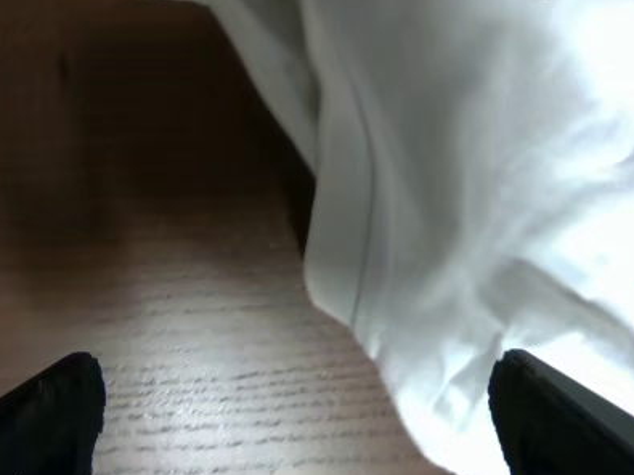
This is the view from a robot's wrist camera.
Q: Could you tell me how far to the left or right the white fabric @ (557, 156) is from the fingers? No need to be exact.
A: 6 centimetres right.
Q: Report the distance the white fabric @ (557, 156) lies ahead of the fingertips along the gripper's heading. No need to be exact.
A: 5 centimetres.
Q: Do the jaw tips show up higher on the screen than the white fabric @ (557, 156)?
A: No.
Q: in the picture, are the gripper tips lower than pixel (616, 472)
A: No.
